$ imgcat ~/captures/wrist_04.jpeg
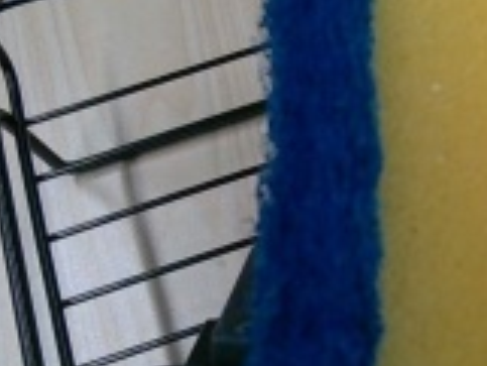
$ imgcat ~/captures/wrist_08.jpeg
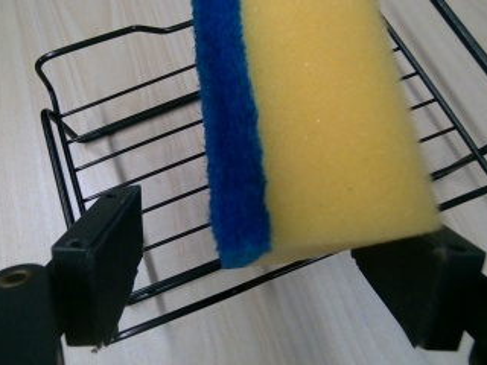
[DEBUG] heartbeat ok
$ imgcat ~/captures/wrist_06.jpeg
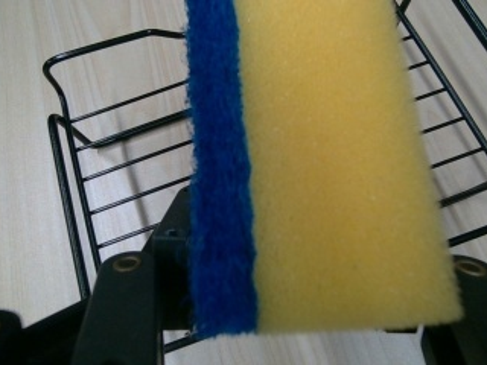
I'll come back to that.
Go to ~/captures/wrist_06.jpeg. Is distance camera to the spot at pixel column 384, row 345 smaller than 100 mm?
No
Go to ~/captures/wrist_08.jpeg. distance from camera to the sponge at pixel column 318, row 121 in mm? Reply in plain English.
It's roughly 56 mm from the lens.
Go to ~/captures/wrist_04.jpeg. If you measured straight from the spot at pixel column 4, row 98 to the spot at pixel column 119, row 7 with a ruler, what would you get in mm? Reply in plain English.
Roughly 50 mm in a straight line.
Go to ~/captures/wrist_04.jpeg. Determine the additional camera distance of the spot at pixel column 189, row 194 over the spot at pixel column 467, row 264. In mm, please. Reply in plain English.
My estimate is 155 mm.
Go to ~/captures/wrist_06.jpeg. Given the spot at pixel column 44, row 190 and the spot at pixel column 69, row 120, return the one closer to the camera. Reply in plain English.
The spot at pixel column 69, row 120 is closer.
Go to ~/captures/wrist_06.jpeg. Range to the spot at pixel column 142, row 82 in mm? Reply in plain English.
I'd say 220 mm.
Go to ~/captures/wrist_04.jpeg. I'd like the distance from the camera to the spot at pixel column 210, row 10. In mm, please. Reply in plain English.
Somewhere near 237 mm.
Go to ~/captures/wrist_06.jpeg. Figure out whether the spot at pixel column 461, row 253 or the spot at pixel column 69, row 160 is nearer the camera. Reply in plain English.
The spot at pixel column 461, row 253 is nearer.
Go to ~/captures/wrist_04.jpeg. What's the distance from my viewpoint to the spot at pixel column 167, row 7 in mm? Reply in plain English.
Maybe 241 mm.
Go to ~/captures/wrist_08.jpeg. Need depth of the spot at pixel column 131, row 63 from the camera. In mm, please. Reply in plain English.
The camera is 227 mm from the spot at pixel column 131, row 63.
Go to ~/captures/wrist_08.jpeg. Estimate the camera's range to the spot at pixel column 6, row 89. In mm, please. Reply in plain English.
About 222 mm from the camera.
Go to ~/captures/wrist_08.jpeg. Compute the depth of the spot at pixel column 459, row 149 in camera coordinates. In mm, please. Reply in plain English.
I'd say 210 mm.
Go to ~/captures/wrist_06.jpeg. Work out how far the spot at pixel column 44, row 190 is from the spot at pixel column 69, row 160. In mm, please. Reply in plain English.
Best guess: 23 mm.
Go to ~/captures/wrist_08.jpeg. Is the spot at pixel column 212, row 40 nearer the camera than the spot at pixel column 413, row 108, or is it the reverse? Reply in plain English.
Closer: the spot at pixel column 212, row 40
